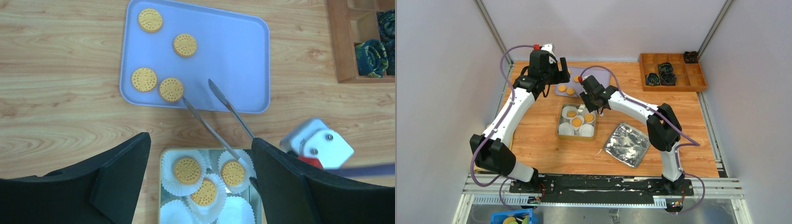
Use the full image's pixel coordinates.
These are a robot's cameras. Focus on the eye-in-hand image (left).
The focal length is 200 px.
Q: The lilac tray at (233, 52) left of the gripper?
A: No
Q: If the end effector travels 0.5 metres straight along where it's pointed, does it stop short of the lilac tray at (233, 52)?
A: No
